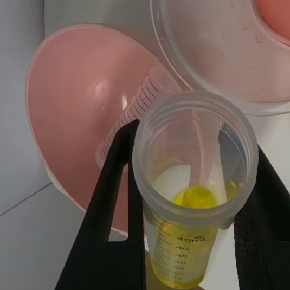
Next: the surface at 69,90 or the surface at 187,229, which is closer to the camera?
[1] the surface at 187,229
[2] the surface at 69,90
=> [1] the surface at 187,229
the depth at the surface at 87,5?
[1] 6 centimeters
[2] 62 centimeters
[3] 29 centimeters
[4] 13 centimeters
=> [3] 29 centimeters
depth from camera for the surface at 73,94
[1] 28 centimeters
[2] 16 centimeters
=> [1] 28 centimeters
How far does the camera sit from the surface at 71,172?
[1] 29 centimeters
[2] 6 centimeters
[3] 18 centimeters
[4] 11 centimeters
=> [1] 29 centimeters
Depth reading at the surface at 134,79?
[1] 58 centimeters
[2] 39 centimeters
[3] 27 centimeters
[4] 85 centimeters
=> [3] 27 centimeters
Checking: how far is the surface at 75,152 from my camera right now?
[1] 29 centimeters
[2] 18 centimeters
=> [1] 29 centimeters
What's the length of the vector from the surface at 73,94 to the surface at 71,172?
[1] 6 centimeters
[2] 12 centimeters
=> [1] 6 centimeters
